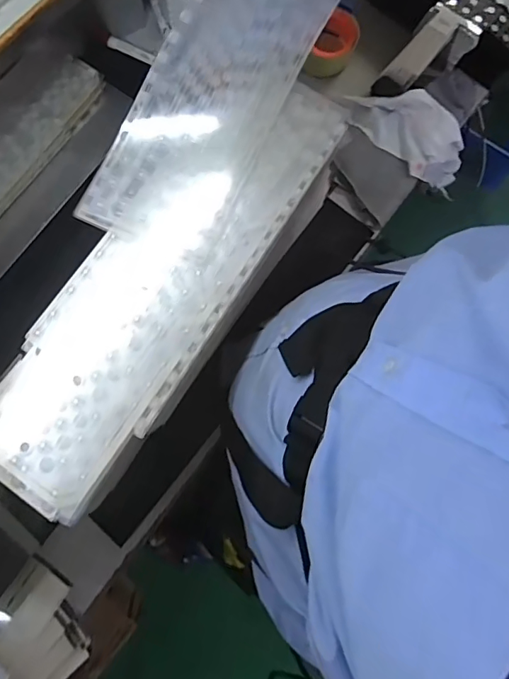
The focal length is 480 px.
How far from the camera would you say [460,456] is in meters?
0.249

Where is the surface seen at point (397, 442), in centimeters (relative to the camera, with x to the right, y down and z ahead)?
(7.3, 4.9, 28.1)

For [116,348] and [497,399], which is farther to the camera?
[116,348]

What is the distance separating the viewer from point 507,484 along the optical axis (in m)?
0.224

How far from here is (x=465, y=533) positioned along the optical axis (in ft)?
0.761

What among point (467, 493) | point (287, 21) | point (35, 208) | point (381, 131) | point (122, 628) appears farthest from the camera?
point (122, 628)

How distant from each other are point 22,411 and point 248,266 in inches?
8.38

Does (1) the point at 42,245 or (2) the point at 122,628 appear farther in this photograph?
(2) the point at 122,628

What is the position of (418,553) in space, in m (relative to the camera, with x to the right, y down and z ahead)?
(0.070, 0.090, 0.247)

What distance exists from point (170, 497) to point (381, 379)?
372 millimetres

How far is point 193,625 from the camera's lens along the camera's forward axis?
130.5 cm

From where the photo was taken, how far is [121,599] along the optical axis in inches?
50.11

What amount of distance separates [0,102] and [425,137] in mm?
576

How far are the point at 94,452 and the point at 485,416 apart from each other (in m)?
0.265

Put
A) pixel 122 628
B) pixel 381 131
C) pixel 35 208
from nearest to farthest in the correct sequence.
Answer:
pixel 35 208, pixel 381 131, pixel 122 628

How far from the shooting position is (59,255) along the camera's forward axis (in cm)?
61.3

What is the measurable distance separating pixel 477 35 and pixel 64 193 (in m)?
0.601

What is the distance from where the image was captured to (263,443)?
1.348 feet

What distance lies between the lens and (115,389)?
38.3 cm

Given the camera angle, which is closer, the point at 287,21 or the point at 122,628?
the point at 287,21

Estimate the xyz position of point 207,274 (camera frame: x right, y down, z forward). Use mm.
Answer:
(-42, -59, 401)

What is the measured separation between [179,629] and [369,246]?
1082 millimetres

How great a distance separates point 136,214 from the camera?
39.2 cm
